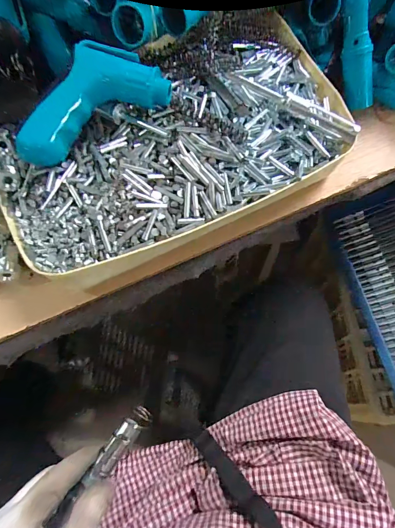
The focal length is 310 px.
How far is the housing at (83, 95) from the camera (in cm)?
29.3
